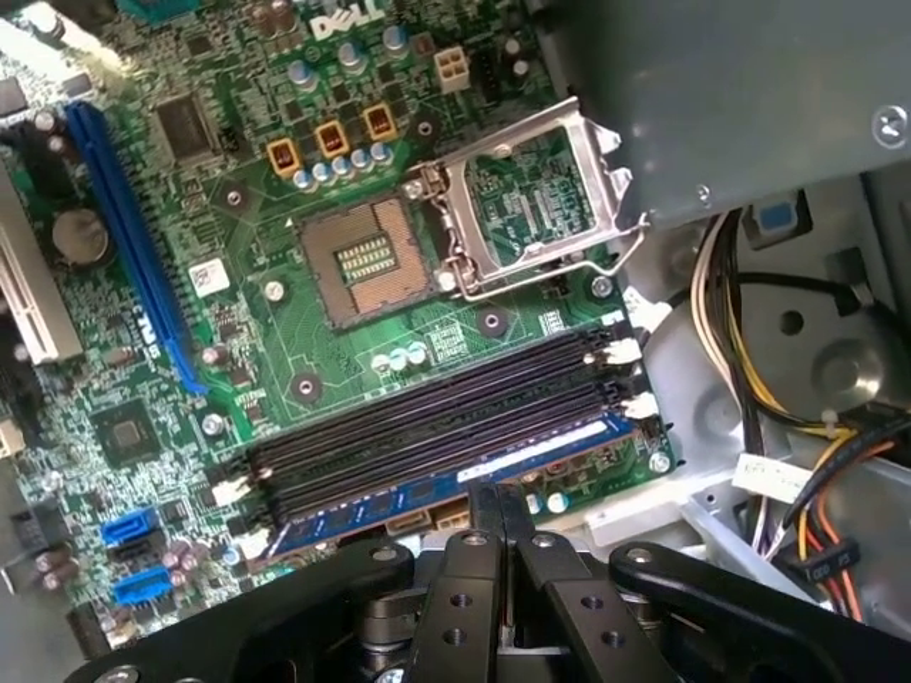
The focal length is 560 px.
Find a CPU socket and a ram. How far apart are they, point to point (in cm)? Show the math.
CPU socket: pixel (367, 259), depth ≈ 20.8 cm
Ram: pixel (456, 481), depth ≈ 19.5 cm
Difference across the image ≈ 8.5 cm
Depth difference = 20.8 - 19.5 = 1.3 cm
Distance = √(difference across the image² + depth difference²) = √(8.5² + 1.3²) = 8.6 cm
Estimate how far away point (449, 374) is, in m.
0.209
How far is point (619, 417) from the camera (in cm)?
19.6
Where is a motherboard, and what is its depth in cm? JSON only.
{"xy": [286, 356], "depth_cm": 21.2}
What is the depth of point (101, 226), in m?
0.200
